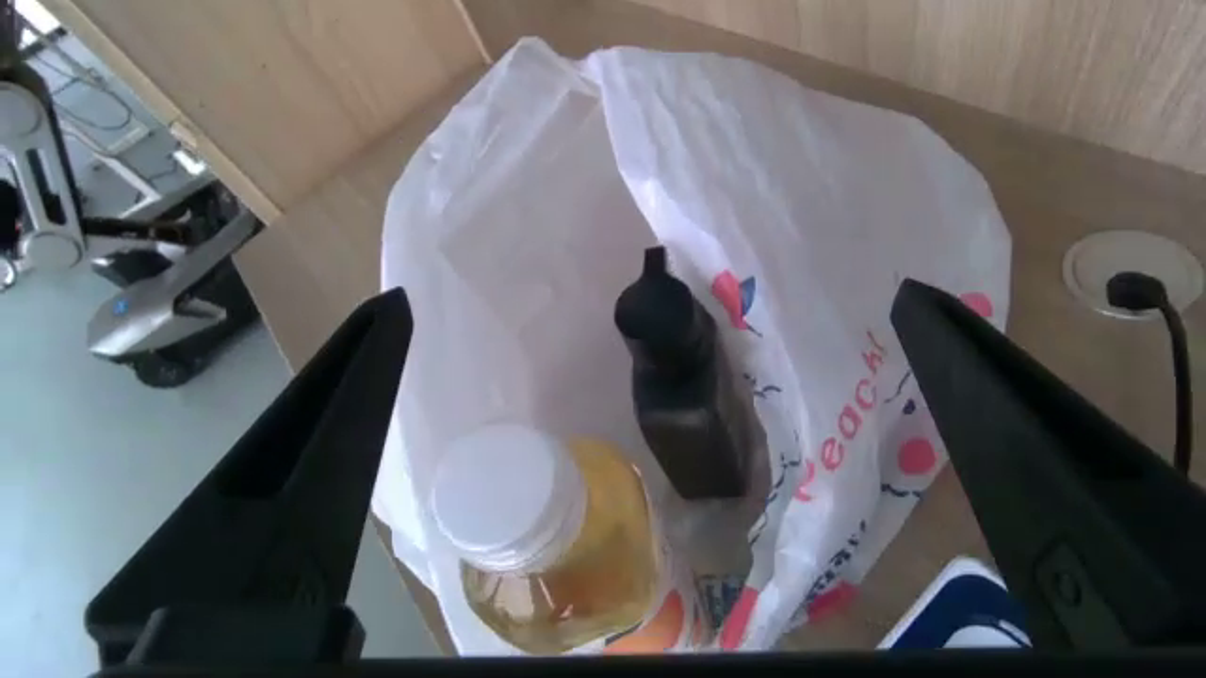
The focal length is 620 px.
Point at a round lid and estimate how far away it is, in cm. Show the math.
Position in the image: (509, 486)
Opposite edges: (430, 497), (585, 497)
Size in the image = 585 − 430 = 155 px
True size ≈ 4.1 cm
Depth = focal length × true size / size in the image = 620 × 4.1 / 155 = 16.4 cm
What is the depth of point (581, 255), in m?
0.38
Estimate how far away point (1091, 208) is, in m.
0.36
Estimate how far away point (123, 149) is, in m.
2.23
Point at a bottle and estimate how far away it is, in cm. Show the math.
Position in the image: (692, 420)
Opposite edges: (634, 393), (727, 361)
Size in the image = √((727 − 634)² + (393 − 361)²) = 98 px
True size ≈ 3.9 cm
Depth = focal length × true size / size in the image = 620 × 3.9 / 98 = 24.7 cm
